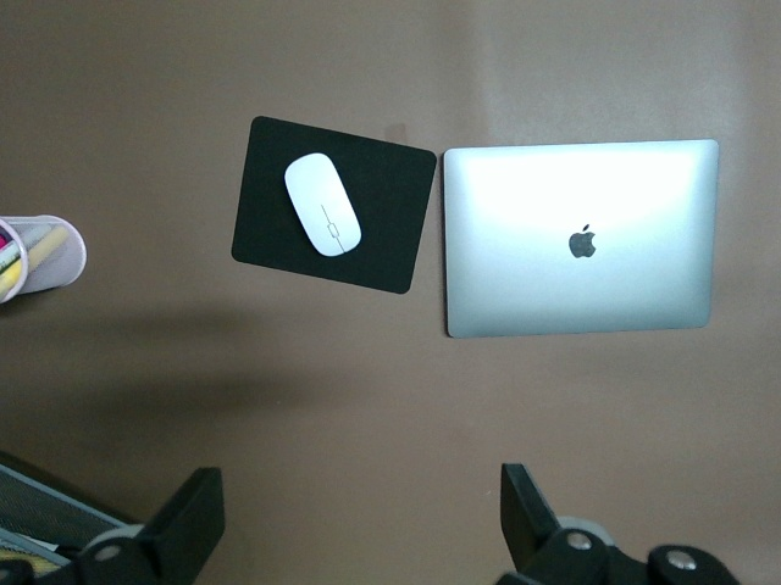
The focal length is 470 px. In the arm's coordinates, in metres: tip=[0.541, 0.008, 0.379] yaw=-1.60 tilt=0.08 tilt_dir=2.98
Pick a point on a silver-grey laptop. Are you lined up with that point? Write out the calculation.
Silver-grey laptop: at (579, 238)
Where the gripper would land: (389, 297)
Gap right in the image ≈ 0.214 m
Gap up in the image ≈ 0.064 m
Image right, in the arm's axes = (cos(yaw), sin(yaw)) = (cos(-1.60), sin(-1.60)) = (-0.029, -1.000)
Image up, in the arm's axes = (-sin(yaw), cos(yaw)) = (1.000, -0.029)
Move = gap right * image right + gap up * image up = 0.214 * (-0.029, -1.000) + 0.064 * (1.000, -0.029) = (0.058, -0.216) m
New position = tip + move = (0.541, 0.008) + (0.058, -0.216) = (0.599, -0.208) m
Distance to move = sqrt(0.058^2 + (-0.216)^2) = 0.224 m
Lined up (within 0.02 m)? 0.224 >= 0.02, so no
